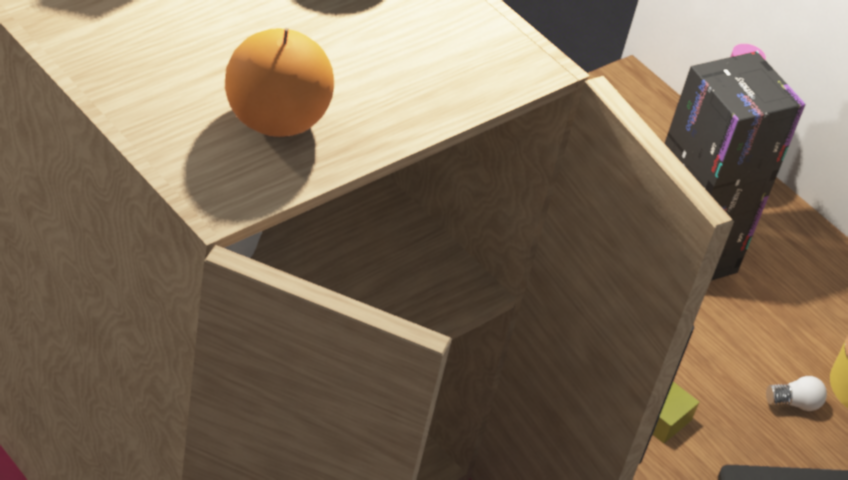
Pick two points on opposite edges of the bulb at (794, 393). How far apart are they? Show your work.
Physical size ≈ 5.0 cm
Endpoints: (766, 393), (826, 393)
Size in pixels = 826 − 766 = 60 px
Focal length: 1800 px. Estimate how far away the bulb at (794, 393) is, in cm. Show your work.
Depth = focal length × physical size / size in pixels = 1800 × 5.0 / 60 = 150.0 cm
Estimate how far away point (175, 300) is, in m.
1.019
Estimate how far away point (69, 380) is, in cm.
119.4
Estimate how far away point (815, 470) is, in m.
1.448
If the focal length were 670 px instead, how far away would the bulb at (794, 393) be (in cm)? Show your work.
Depth = focal length × physical size / size in pixels = 670 × 5.0 / 60 = 55.8 cm
